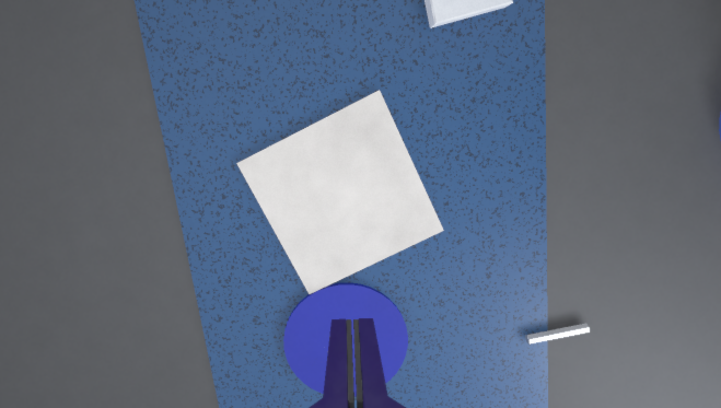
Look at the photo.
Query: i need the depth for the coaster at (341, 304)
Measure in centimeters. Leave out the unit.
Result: 31.5
